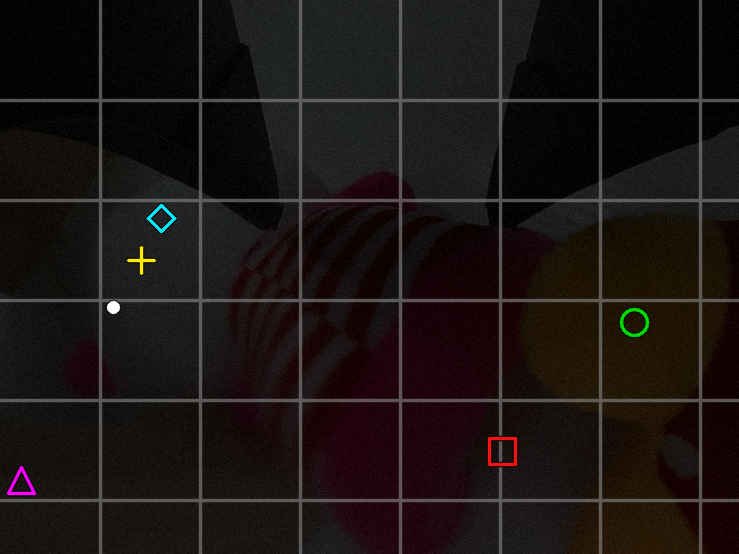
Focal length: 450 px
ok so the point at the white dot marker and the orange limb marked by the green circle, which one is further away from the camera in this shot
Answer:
The point at the white dot marker
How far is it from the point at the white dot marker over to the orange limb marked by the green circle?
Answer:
170 mm
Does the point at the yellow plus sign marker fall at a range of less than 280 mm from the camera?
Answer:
Yes
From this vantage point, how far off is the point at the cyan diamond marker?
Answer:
166 mm
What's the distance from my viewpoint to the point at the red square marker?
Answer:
153 mm
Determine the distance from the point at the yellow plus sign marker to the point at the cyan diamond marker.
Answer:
17 mm
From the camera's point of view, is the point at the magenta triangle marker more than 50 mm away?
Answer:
Yes
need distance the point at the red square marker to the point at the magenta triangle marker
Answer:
132 mm
